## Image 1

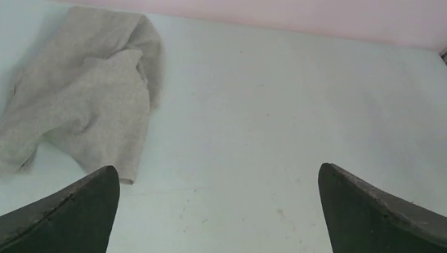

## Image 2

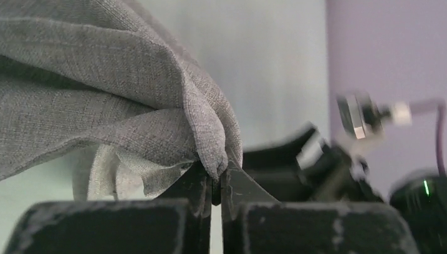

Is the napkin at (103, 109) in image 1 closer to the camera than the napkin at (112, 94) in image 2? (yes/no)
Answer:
No.
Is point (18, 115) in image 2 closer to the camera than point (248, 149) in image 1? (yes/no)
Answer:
Yes.
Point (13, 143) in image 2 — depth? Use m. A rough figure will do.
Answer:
Around 0.15 m.
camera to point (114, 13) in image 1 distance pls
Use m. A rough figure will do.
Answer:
Around 0.63 m.
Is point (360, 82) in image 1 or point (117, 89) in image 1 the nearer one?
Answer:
Point (117, 89) in image 1.
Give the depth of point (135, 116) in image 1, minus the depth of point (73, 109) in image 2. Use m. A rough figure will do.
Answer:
0.39 m.
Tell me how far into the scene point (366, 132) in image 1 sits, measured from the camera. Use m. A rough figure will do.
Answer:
Around 0.70 m.
